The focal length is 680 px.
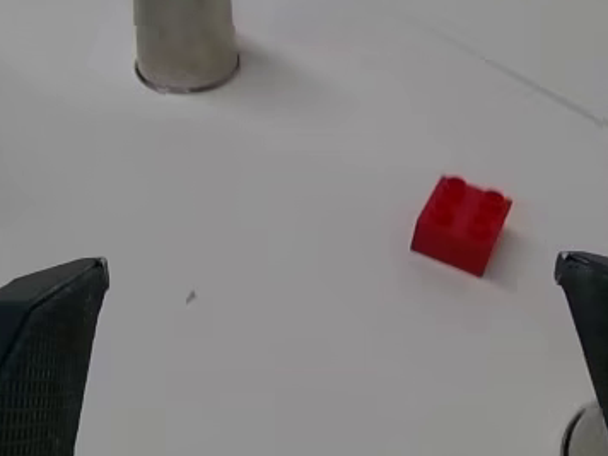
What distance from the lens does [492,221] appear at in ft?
0.807

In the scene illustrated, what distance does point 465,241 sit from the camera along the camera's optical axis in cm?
24.3

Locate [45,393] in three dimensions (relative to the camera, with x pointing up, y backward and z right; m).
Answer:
(-0.018, -0.073, -0.029)

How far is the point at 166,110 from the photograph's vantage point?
0.321 m

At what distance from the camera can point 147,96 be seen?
0.328 metres

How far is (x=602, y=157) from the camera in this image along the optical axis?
307mm

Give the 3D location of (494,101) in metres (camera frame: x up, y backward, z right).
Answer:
(0.062, -0.333, 0.093)

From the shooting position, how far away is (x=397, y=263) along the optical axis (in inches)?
9.96

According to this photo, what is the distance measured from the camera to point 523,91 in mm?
341

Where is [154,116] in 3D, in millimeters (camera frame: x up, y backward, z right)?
(53, -316, -71)

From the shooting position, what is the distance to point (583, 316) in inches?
3.88

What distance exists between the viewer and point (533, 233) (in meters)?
0.268
